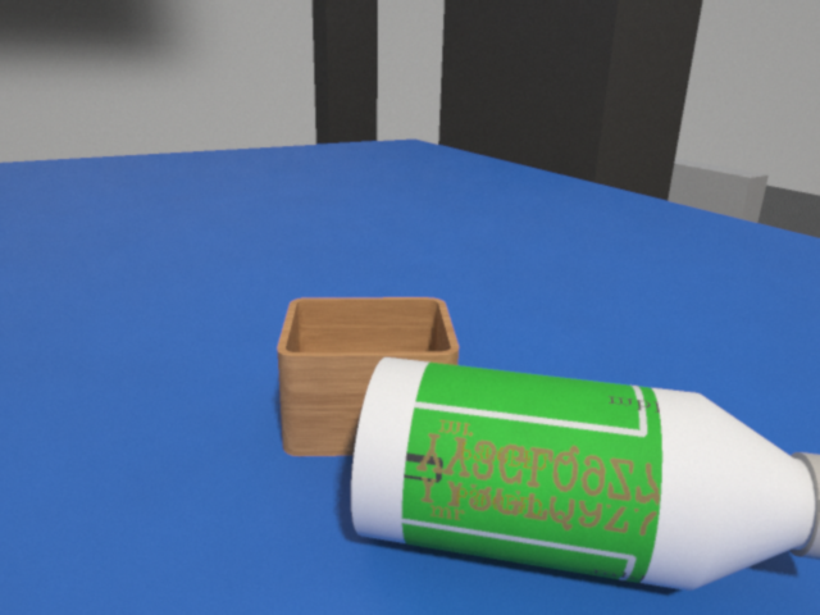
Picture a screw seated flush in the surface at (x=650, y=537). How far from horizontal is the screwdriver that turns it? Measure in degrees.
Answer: 5
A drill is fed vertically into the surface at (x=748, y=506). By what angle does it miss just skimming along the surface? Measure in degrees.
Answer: 24
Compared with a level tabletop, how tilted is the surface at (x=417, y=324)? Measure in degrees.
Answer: 90
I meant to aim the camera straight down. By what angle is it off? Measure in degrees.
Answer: 68
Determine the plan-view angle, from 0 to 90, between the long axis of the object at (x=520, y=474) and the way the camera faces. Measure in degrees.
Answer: 79
